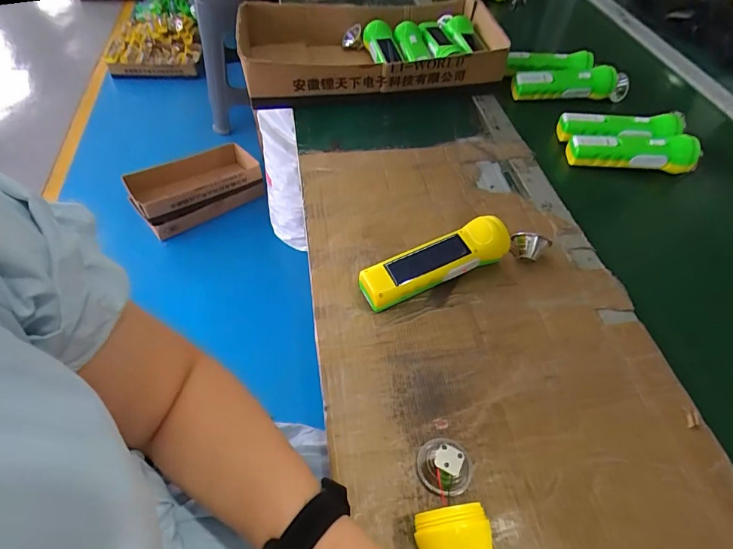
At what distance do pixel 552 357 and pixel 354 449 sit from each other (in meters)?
0.209

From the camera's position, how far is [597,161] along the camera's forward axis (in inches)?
23.67

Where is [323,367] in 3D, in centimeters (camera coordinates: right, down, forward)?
(-4.1, 8.7, 39.6)

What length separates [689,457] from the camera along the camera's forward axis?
1.191 feet

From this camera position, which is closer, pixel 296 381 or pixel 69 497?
pixel 69 497

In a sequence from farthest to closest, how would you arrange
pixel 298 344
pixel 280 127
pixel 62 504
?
1. pixel 298 344
2. pixel 280 127
3. pixel 62 504

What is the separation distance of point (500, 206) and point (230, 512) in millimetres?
444

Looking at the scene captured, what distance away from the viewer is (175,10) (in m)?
2.006

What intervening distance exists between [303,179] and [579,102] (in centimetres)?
51.3

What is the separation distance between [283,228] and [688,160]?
3.430 feet

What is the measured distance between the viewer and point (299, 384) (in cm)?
152.4

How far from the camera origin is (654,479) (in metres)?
0.350

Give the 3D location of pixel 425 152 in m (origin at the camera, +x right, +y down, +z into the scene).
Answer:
(0.085, -0.175, 0.608)

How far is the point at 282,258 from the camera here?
143.1 centimetres

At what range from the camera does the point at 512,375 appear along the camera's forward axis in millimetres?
398

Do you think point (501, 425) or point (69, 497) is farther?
point (501, 425)

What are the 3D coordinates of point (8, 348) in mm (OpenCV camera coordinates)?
(-139, 29, 164)

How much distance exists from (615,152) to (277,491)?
606 mm

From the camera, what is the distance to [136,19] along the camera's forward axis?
2.056 metres

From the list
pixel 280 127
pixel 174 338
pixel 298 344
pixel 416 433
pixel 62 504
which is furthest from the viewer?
pixel 298 344

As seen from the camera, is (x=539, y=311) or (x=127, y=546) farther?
(x=539, y=311)

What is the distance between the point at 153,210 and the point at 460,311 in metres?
1.156

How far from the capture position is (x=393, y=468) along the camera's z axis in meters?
0.346
